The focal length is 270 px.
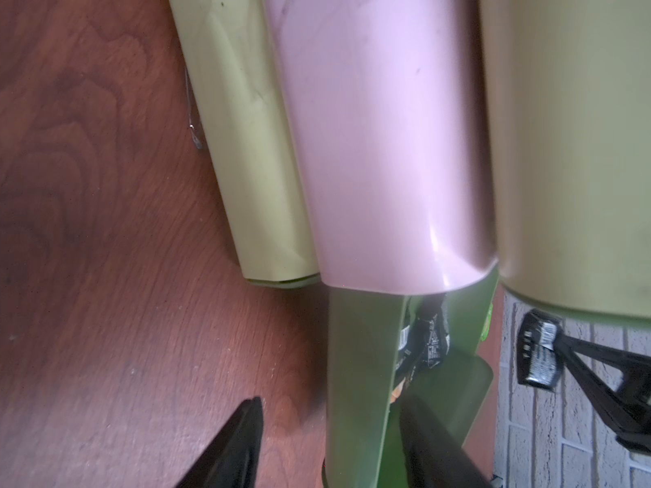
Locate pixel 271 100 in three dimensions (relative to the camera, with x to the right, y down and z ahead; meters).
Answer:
(-0.023, -0.057, 0.119)

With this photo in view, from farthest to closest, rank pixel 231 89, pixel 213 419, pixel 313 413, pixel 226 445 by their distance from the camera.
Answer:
pixel 313 413 > pixel 213 419 > pixel 231 89 > pixel 226 445

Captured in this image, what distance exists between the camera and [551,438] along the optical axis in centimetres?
54.4

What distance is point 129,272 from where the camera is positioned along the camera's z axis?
149 millimetres

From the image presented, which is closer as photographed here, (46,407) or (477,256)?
(477,256)

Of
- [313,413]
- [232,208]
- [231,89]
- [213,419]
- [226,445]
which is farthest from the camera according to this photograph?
[313,413]

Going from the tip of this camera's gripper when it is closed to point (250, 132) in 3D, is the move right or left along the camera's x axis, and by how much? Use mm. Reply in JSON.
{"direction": "left", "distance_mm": 37}

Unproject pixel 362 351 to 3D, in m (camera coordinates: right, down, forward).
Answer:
(0.016, 0.044, 0.117)

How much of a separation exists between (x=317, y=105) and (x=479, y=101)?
4.9cm

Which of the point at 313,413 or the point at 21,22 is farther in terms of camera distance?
the point at 313,413

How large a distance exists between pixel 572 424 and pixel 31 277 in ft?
2.663

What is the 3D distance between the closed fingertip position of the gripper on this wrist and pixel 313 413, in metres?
0.153

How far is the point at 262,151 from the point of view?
4.89 inches

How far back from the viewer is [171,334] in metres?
0.160

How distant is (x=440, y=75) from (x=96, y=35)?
17.5cm

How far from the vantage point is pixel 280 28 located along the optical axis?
9.6 cm

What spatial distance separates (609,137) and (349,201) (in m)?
0.062

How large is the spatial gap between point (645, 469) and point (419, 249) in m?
0.729

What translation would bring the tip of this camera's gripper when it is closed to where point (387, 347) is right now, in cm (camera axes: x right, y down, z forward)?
(2.1, -1.4, 1.0)

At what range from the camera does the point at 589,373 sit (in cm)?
24.3

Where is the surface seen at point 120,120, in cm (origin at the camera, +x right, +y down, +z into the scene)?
(-10.8, -6.1, 15.0)

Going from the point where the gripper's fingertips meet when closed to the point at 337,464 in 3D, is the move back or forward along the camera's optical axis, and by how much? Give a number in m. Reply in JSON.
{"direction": "forward", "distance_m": 0.063}

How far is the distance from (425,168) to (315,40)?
2.01 inches

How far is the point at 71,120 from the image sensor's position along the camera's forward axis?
0.137 metres

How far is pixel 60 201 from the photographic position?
133mm

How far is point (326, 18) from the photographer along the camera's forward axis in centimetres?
8.1
